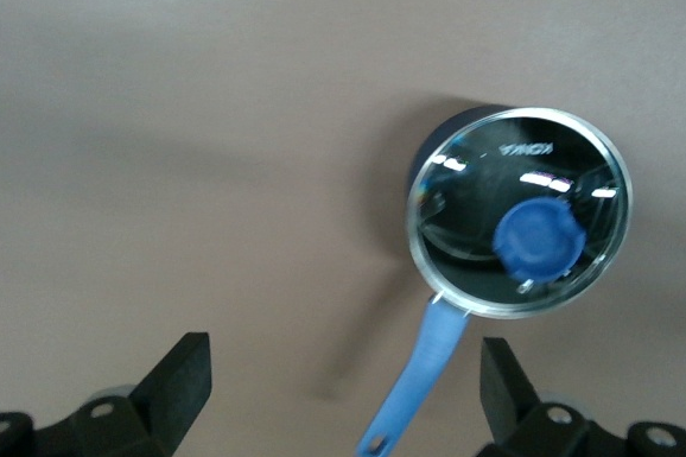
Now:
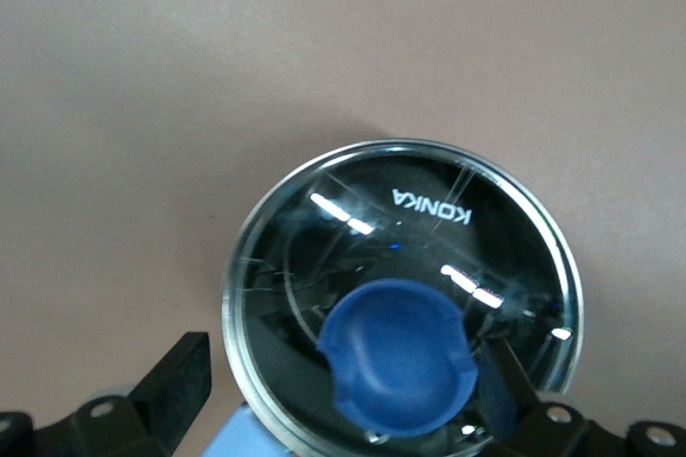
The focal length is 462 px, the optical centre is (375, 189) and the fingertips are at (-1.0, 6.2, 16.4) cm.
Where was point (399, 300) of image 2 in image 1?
[530, 211]
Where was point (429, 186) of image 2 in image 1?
[521, 137]
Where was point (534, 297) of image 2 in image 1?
[597, 181]
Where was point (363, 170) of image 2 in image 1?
[478, 138]
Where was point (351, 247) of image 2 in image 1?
[485, 190]
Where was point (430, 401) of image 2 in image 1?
[561, 256]
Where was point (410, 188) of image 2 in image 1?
[510, 141]
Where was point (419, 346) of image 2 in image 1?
[547, 230]
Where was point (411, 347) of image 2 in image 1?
[543, 232]
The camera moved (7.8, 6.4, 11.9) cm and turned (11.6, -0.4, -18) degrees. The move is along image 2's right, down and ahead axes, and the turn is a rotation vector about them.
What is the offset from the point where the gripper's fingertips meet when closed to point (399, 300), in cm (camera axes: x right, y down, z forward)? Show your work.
In image 1: (530, 211)
Lens distortion: small
Without the rotation = (530, 211) rotated by (-11.6, 0.4, 18) degrees = (510, 356)
Disparity in x = 510 - 399 = 111 px
Pixels from centre = 510 - 375 = 135 px
Depth = (focal length × move right - pixels from centre × move ahead) / disparity = (462 × 7.8 - 135 × 11.9) / 111 = (3603.6 - 1606.5) / 111 = 1997.1 / 111 = 18.0 cm
Right of the camera = (x - centre x) × depth / focal length = (399 - 375) × 18.0 / 462 = 0.9 cm
Down from the camera = (y - centre y) × depth / focal length = (300 - 189) × 18.0 / 462 = 4.3 cm
Offset = (right, down, depth) - fingertips = (0.9, 4.3, 18.0) - (-1.0, 6.2, 16.4) = (1.9, -1.9, 1.6) cm
If I closed now, would that point be between the fingertips? no
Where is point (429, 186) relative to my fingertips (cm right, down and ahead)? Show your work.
In image 1: (521, 137)
Lens distortion: small
Without the rotation = (521, 137) rotated by (-11.6, 0.4, 18) degrees = (520, 278)
Disparity in y = 278 - 186 = 92 px
Pixels from centre = 278 - 189 = 89 px
Depth = (focal length × move down - pixels from centre × move ahead) / disparity = (462 × 6.4 - 89 × 11.9) / 92 = (2956.8 - 1059.1) / 92 = 1897.7 / 92 = 20.6 cm
Right of the camera = (x - centre x) × depth / focal length = (429 - 375) × 20.6 / 462 = 2.4 cm
Down from the camera = (y - centre y) × depth / focal length = (186 - 189) × 20.6 / 462 = -0.1 cm
Offset = (right, down, depth) - fingertips = (2.4, -0.1, 20.6) - (-1.0, 6.2, 16.4) = (3.4, -6.3, 4.2) cm
If I closed now, would that point be between the fingertips? no
